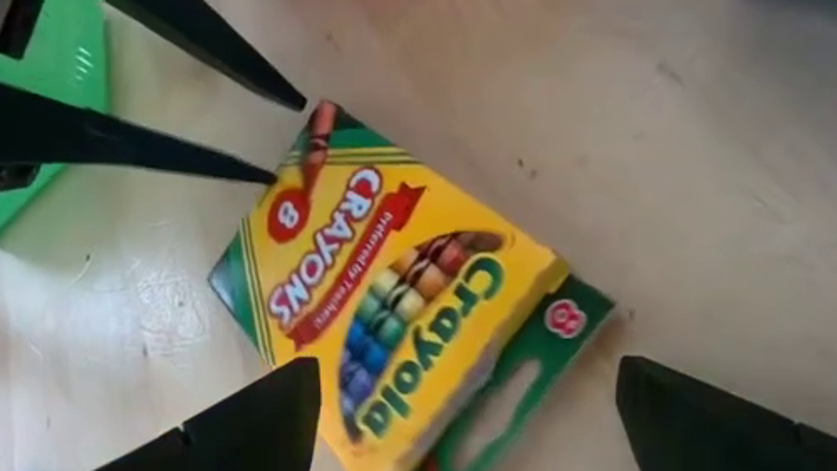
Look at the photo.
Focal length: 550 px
> Are you pointing at the yellow-and-green crayon box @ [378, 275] closely enough that the miss is under 0.5 inches?
A. No
B. Yes
A
> would 0.6 inches of forward travel leave the gripper short of the yellow-and-green crayon box
A. Yes
B. No
A
